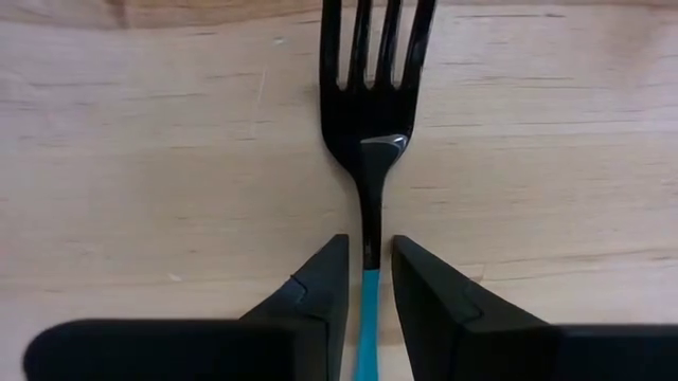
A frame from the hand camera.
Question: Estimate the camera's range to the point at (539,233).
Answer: Approximately 9.7cm

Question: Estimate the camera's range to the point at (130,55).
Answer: Approximately 7.4cm

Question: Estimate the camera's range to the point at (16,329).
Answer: Approximately 9.8cm

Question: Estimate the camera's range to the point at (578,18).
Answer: Approximately 7.6cm

